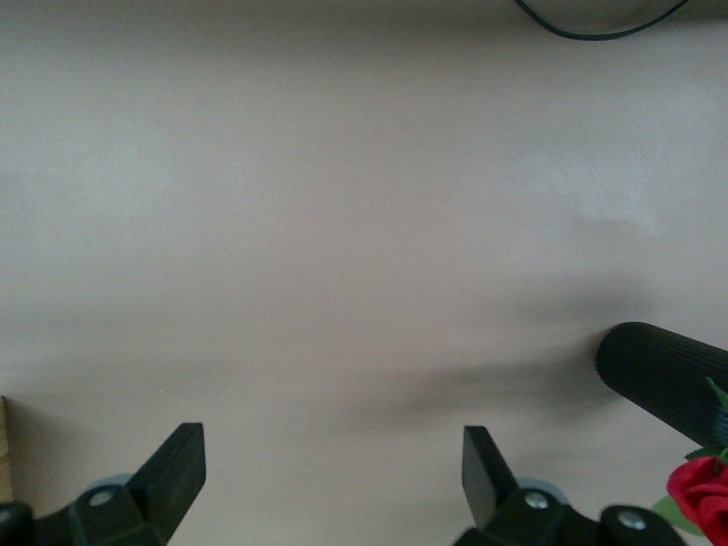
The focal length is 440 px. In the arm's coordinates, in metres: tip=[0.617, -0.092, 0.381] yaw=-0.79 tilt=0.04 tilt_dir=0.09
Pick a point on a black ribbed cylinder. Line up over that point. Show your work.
Black ribbed cylinder: pixel (658, 369)
Where the gripper would land: (347, 297)
Error right in the picture ≈ 0.318 m
Error up in the picture ≈ -0.064 m
Picture right, in the arm's axes = (cos(yaw), sin(yaw)) = (cos(-0.79), sin(-0.79)) = (0.704, -0.710)
Picture up, in the arm's axes = (-sin(yaw), cos(yaw)) = (0.710, 0.704)
Move = error right * picture right + error up * picture up = 0.318 * (0.704, -0.710) + (-0.064) * (0.710, 0.704) = (0.178, -0.271) m
New position = tip + move = (0.617, -0.092) + (0.178, -0.271) = (0.795, -0.363) m
Length of the move = sqrt(0.178^2 + (-0.271)^2) = 0.324 m
Lined up before moving (within 0.02 m)? 0.324 >= 0.02, so no
